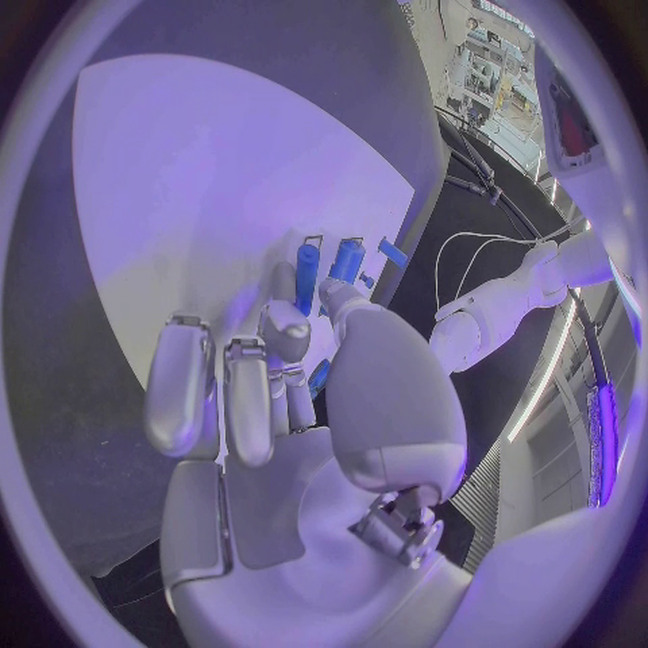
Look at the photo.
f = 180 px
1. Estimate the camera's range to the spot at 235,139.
approximately 60 millimetres
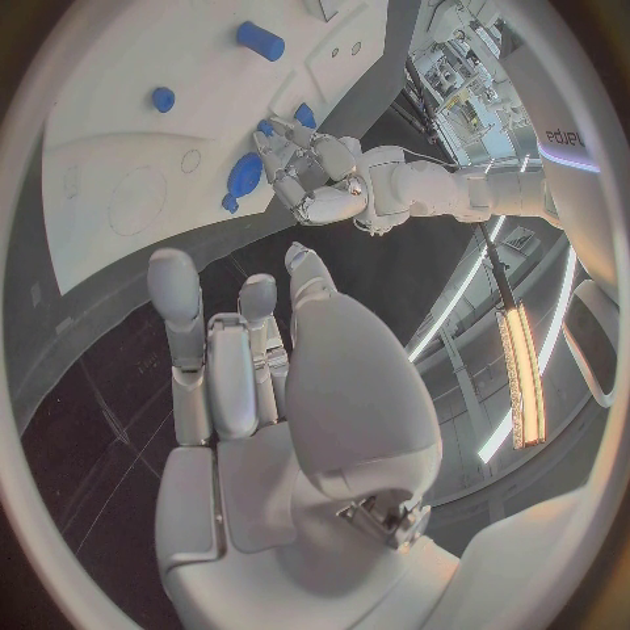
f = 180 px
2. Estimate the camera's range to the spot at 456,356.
approximately 2040 millimetres
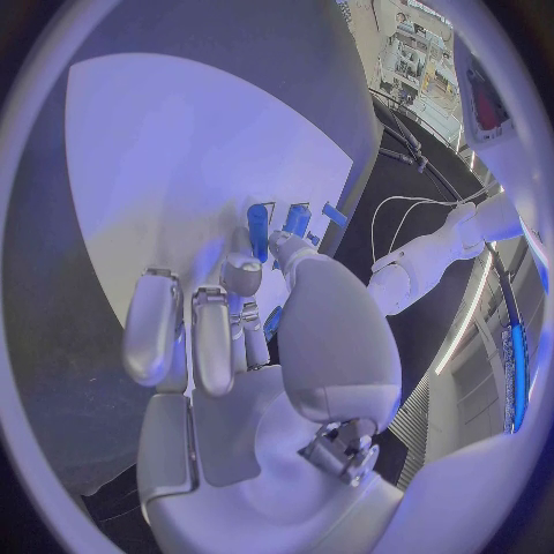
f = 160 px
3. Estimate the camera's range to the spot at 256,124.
approximately 87 millimetres
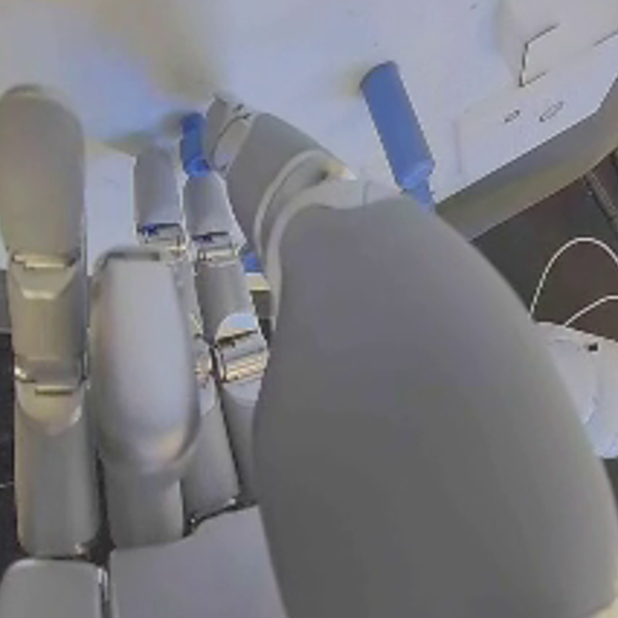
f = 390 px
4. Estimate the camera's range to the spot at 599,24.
approximately 136 millimetres
